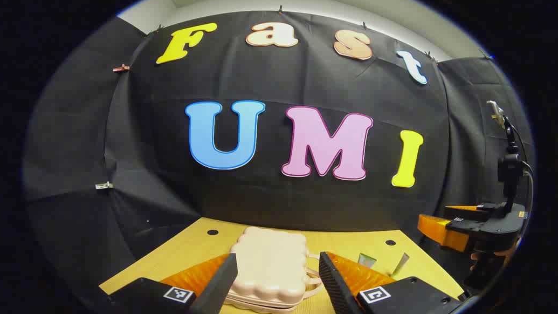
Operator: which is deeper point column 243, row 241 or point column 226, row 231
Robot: Point column 226, row 231
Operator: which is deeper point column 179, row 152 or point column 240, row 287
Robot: Point column 179, row 152
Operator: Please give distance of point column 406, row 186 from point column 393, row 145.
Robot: Approx. 25.1 centimetres
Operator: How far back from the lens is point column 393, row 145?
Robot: Approx. 65.1 centimetres
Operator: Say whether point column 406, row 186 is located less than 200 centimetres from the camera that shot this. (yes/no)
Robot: Yes
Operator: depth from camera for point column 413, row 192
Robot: Approx. 67.3 centimetres
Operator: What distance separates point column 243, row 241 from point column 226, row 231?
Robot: Approx. 34.2 centimetres
